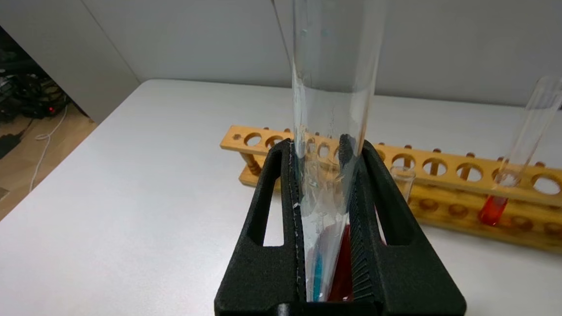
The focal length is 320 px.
Prompt: Quick one: point (31, 308) or the red tube @ (526, 143), which is farther out from the camera?
Response: Point (31, 308).

Prompt: I want the one farther from the camera, point (7, 8) or point (558, 202).
Response: Point (7, 8).

Prompt: As seen in the photo, which lies farther from the camera: point (21, 89) or point (212, 286)?
Response: Point (21, 89).

